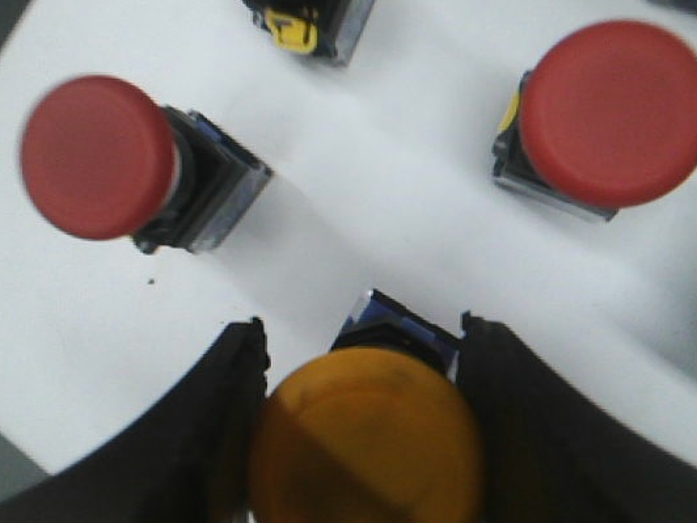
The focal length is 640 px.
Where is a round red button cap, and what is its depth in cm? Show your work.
Location: (617, 104)
Opposite edges: (617, 21), (617, 207)
Apparent size = 207 - 21 = 186 px
True size ≈ 3.8 cm
Distance = focal length · true size / apparent size = 640 · 3.8 / 186 = 13.1 cm
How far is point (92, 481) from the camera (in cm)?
6.9
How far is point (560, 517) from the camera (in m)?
0.08
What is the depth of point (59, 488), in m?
0.07
